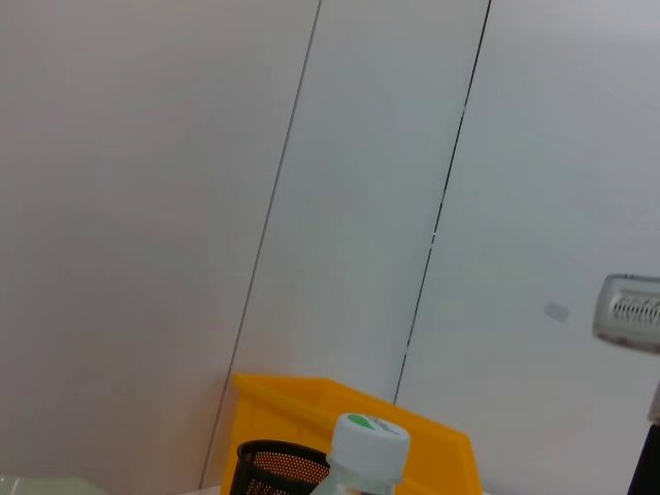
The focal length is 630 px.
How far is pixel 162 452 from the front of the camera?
0.58m

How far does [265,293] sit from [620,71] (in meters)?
0.60

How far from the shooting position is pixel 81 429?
1.644 feet

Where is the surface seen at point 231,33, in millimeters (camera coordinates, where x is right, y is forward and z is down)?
(-81, 558, -191)

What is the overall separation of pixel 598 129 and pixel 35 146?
29.35 inches

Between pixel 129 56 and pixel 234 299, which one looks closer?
pixel 129 56

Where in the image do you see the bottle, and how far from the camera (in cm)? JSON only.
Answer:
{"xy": [366, 442], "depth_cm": 24.9}

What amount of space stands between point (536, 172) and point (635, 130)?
0.14 meters

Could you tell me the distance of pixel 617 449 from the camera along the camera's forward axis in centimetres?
82.6

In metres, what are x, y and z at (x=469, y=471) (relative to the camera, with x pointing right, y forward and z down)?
(0.134, 0.577, 0.202)

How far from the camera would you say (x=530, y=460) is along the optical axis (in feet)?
2.87

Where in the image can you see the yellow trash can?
(308,396)

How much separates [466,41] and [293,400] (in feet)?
2.12

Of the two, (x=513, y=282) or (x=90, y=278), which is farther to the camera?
(x=513, y=282)

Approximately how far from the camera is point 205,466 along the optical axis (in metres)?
0.63

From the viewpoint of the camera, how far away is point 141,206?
511 millimetres

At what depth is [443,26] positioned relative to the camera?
0.89 m

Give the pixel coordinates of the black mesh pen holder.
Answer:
(273, 469)

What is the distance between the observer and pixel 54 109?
43.5 centimetres
